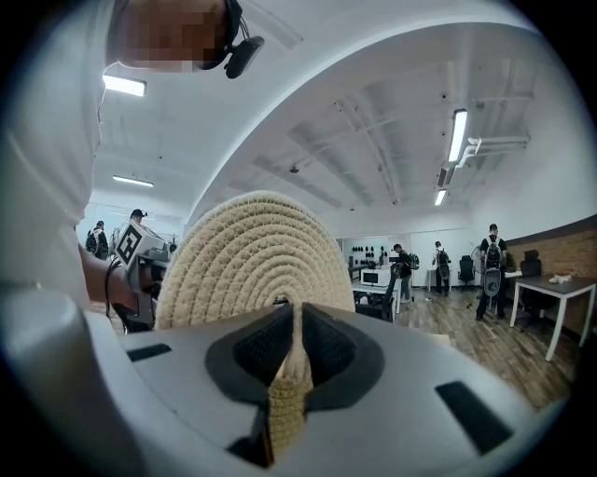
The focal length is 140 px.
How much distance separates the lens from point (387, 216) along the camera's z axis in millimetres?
5280

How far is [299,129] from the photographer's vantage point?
7.642ft

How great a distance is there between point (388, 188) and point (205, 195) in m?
4.839

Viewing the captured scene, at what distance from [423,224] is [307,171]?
4690 mm

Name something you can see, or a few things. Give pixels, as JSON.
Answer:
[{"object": "lid", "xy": [256, 256]}]

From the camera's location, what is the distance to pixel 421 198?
4.254 metres

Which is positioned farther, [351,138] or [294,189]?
[294,189]

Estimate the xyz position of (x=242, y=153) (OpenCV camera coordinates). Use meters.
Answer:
(-0.498, -0.754, 1.131)

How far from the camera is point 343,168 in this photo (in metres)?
3.471

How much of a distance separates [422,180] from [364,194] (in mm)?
2054

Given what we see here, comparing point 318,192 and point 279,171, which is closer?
point 279,171

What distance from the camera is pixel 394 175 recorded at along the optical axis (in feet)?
10.859

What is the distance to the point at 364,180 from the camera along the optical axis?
3.901m

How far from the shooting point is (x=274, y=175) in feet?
12.816

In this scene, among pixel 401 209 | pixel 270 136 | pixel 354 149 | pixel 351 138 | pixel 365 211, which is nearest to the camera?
pixel 270 136

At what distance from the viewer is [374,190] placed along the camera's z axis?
14.535 ft

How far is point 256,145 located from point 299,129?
73.68 inches

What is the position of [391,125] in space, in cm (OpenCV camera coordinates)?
(164.9, -194.6, 181.8)
